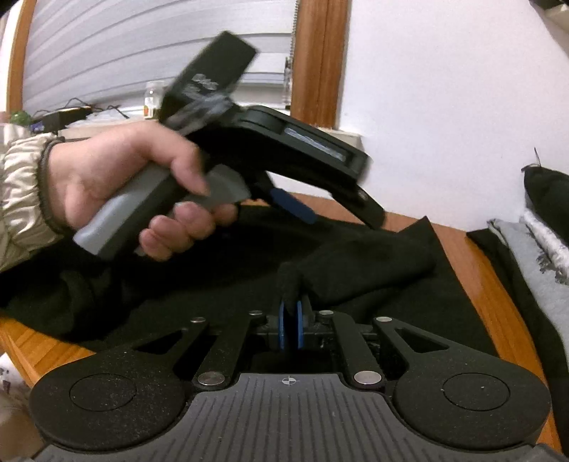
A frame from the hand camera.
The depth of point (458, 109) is 30.0 cm.
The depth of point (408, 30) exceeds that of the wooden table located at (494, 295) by 4.8 cm.
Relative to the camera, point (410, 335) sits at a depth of 8.1 cm.
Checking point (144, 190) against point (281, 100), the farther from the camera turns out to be point (281, 100).
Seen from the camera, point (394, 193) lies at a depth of 38.2 cm.
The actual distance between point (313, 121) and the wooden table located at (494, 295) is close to 32.5 cm.
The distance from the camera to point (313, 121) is 35.8 cm.
